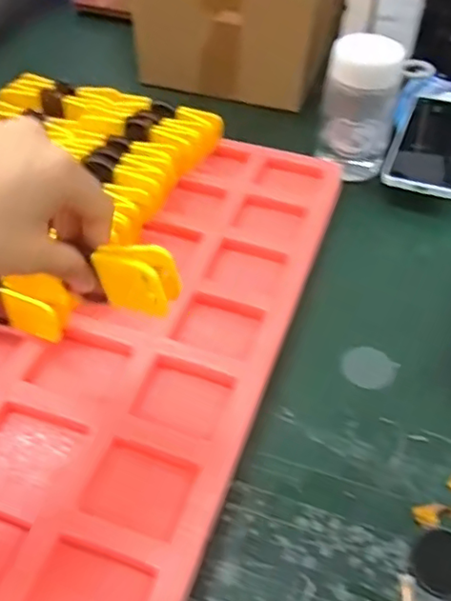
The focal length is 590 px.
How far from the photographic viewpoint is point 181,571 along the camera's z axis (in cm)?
33.5

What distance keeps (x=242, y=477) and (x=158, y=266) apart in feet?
0.53

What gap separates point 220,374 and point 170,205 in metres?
0.20

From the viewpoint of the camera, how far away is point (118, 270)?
1.055ft

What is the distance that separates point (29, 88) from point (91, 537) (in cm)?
46.2

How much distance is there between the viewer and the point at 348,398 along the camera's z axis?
434 mm

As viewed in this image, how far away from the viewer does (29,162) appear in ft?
0.88

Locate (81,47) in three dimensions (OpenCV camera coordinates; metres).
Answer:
(-0.224, -0.396, 0.946)

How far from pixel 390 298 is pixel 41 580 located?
0.35 meters

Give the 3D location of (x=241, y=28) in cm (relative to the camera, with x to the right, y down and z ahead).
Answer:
(1.9, -30.5, 67.1)

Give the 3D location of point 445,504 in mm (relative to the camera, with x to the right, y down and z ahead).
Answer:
(145, 134, 378)

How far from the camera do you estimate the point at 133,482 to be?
1.200ft

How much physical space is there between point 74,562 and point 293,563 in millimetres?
129

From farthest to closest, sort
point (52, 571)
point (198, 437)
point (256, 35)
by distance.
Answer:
1. point (256, 35)
2. point (198, 437)
3. point (52, 571)

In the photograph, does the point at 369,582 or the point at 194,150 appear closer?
the point at 369,582

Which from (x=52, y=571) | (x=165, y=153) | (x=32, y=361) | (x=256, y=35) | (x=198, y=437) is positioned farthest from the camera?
(x=256, y=35)

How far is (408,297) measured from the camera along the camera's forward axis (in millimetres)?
519

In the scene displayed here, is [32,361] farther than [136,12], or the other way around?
[136,12]

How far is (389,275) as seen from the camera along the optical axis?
1.774 feet

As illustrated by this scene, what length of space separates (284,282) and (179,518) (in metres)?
0.21

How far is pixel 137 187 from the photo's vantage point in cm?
51.4

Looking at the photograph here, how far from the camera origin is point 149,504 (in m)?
0.36
